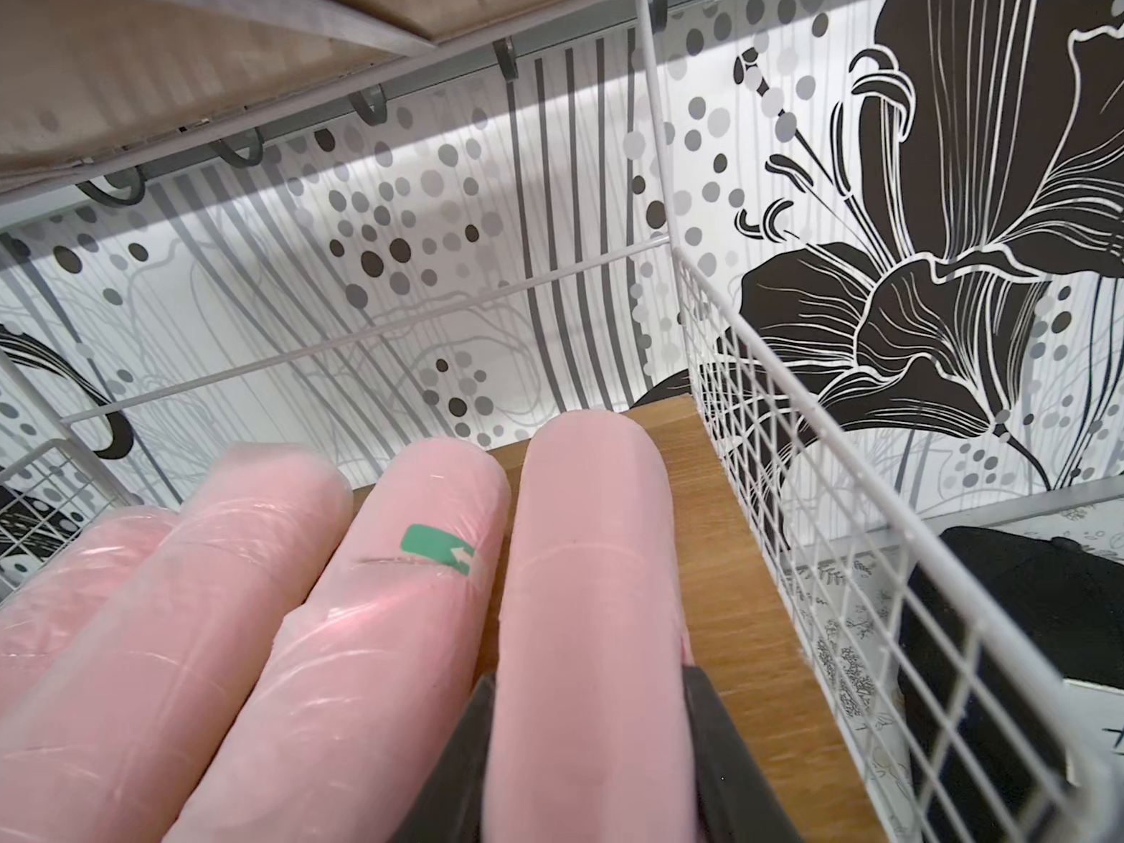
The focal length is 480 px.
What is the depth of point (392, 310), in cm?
33.2
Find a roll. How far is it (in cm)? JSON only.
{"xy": [349, 715], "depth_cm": 10.8}
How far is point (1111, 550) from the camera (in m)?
0.368
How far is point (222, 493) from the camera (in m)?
0.176
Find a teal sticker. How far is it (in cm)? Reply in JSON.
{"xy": [426, 542], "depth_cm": 14.3}
